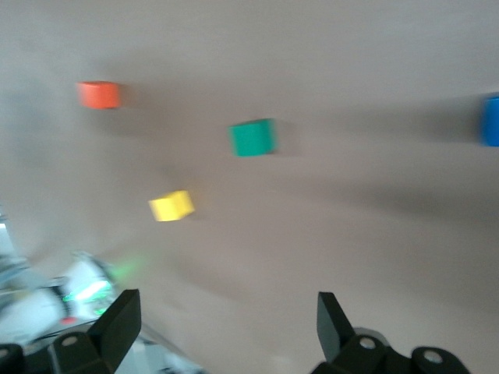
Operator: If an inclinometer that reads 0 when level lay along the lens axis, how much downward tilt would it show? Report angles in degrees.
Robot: 51
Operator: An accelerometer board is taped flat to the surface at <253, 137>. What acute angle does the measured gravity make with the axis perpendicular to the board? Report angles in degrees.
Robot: 2
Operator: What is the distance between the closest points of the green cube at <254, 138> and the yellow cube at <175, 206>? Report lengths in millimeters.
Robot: 177
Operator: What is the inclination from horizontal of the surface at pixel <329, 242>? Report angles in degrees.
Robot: 0
